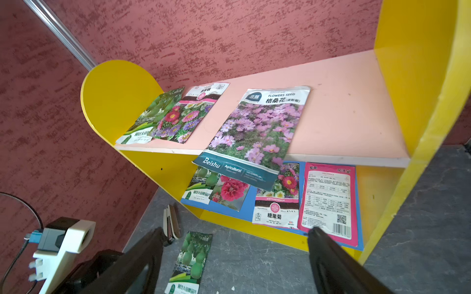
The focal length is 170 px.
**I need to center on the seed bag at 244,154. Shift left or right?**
Right.

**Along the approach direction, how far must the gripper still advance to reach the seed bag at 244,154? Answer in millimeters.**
About 112 millimeters.

